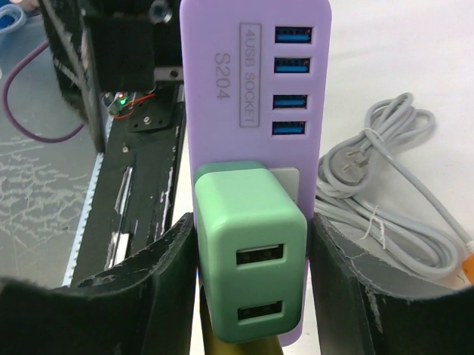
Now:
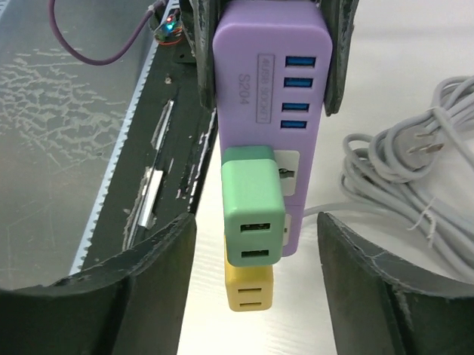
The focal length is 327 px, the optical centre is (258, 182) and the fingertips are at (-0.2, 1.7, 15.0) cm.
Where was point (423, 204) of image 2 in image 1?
[369, 212]
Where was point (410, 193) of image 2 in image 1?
[355, 205]
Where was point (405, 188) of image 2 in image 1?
[350, 201]
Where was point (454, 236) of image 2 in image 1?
[402, 236]
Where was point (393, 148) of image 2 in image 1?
[330, 169]
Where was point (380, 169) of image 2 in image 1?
[323, 188]
